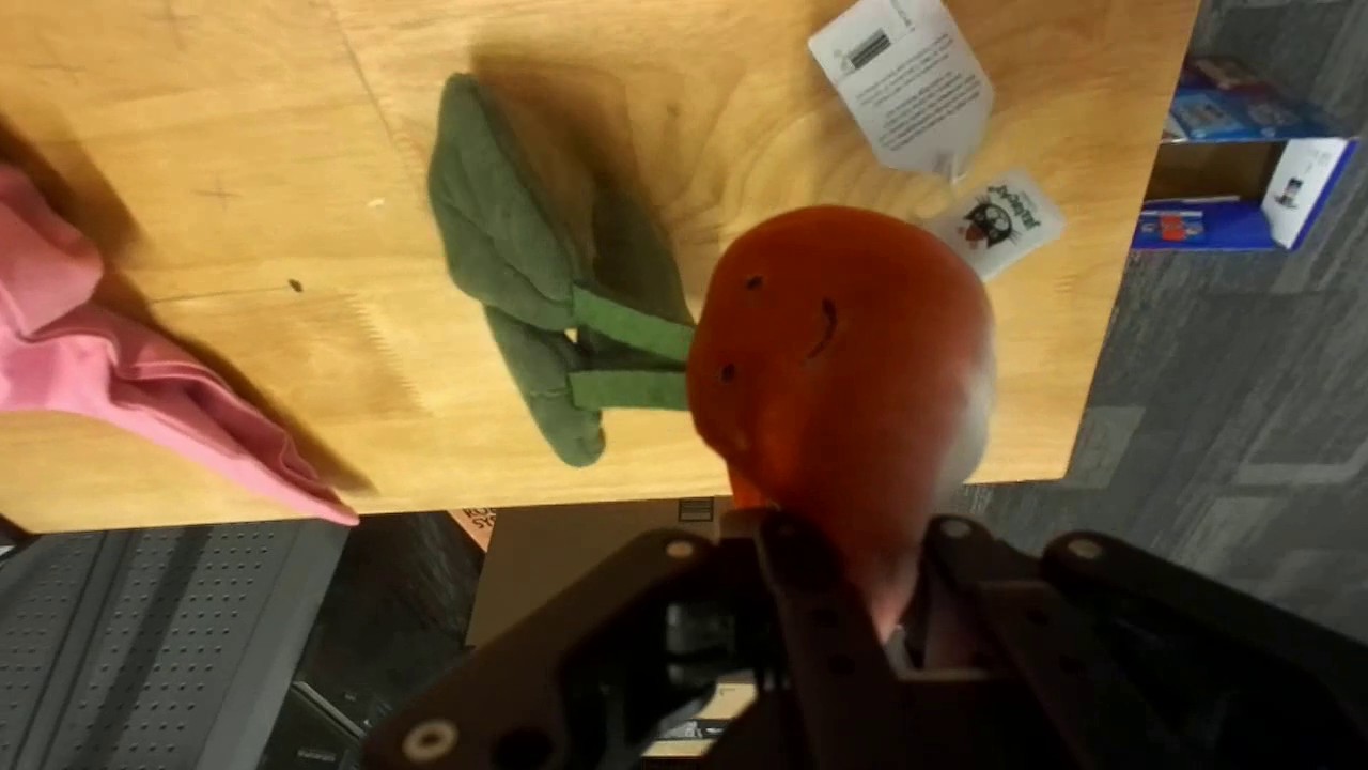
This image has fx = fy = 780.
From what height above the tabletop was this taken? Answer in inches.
8.9 inches

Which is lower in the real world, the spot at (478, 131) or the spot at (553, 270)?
the spot at (478, 131)

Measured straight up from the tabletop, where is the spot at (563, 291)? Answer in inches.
2.3 inches

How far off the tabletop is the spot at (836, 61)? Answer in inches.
0.0 inches

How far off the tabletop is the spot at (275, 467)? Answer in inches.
0.7 inches

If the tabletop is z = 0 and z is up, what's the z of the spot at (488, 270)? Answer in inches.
1.9 inches

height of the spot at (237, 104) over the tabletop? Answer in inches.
0.0 inches

